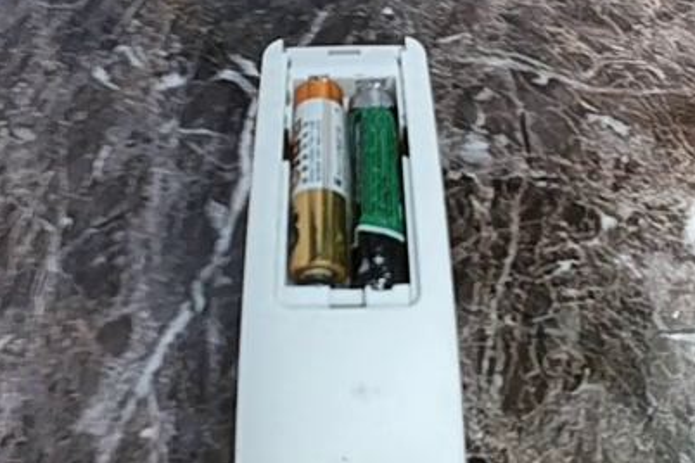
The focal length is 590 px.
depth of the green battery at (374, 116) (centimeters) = 11.7
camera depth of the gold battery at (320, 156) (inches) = 4.4
